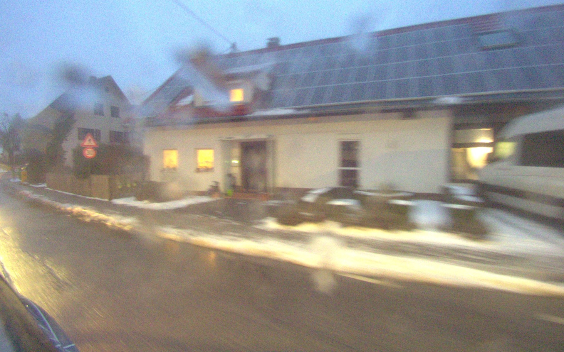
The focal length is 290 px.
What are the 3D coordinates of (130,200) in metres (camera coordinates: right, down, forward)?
(-6.90, 1.17, 13.74)

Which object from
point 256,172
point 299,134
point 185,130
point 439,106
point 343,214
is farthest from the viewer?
point 185,130

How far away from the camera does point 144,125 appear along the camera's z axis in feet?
50.5

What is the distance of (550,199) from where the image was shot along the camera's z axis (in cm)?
631

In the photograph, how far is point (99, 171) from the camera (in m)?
16.4

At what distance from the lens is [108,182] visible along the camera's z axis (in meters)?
14.3

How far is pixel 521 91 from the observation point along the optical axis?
9275 millimetres

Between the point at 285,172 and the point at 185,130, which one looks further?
the point at 185,130

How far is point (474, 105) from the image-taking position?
32.4 feet

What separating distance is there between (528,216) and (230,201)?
9.74 m

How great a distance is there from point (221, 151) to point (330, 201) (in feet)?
28.0

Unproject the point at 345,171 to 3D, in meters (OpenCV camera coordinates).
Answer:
(2.89, -0.16, 12.55)

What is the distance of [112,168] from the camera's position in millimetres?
16379

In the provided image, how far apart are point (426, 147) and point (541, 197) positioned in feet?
15.7

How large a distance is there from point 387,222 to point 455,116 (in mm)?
7012

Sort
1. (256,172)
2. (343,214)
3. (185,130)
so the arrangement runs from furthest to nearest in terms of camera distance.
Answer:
(185,130)
(256,172)
(343,214)

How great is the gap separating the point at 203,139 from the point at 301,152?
5193mm

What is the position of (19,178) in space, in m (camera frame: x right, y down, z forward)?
(-32.28, 0.45, 36.64)

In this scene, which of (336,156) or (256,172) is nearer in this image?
(336,156)

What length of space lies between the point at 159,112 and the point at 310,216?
466 inches

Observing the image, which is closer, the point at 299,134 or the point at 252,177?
the point at 299,134

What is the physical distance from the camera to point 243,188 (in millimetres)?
14059

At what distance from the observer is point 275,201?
1199cm
